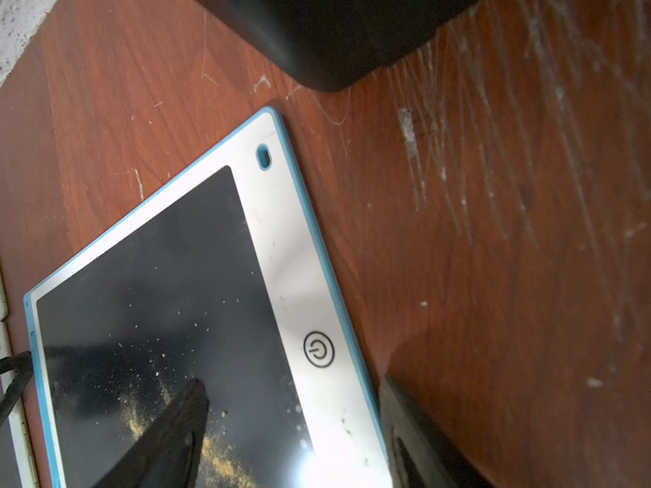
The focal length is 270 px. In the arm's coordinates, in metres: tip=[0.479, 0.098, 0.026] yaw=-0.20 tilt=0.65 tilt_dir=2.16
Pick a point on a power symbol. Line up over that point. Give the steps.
Power symbol: at (319, 348)
Where the gripper would land: (314, 378)
Error right in the picture ~ 0.002 m
Error up in the picture ~ 0.012 m
Picture right, in the arm's axes = (cos(yaw), sin(yaw)) = (cos(-0.20), sin(-0.20)) = (0.980, -0.199)
Picture up, in the arm's axes = (-sin(yaw), cos(yaw)) = (0.199, 0.980)
Move = error right * picture right + error up * picture up = 0.002 * (0.980, -0.199) + 0.012 * (0.199, 0.980) = (0.004, 0.011) m
New position = tip + move = (0.479, 0.098) + (0.004, 0.011) = (0.483, 0.109) m
Length of the move = sqrt(0.004**2 + 0.011**2) = 0.012 m
Lined up to begin with (within 0.02 m)? 0.012 < 0.02, so yes
